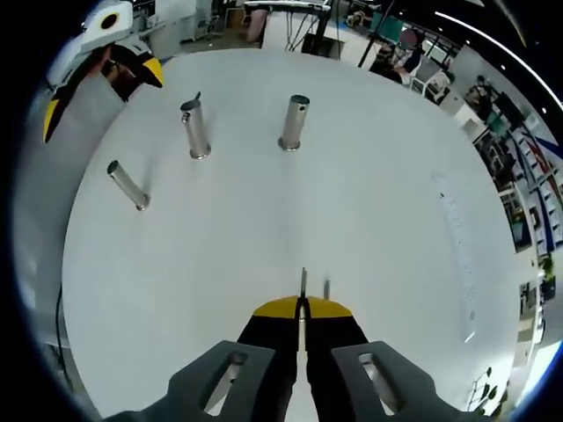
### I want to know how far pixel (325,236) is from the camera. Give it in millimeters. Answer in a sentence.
Seen from the camera, pixel (325,236) lies at a depth of 172 mm.

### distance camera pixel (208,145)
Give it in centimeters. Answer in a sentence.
The depth of pixel (208,145) is 18.9 cm.

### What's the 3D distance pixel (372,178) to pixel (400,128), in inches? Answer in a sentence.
distance from pixel (372,178) to pixel (400,128) is roughly 7.4 in

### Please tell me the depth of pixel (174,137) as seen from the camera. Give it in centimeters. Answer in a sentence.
The distance from the camera to pixel (174,137) is 18.7 cm.

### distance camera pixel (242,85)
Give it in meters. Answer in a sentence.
Pixel (242,85) has a depth from the camera of 0.256 m.

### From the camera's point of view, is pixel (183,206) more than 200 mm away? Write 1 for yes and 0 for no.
0

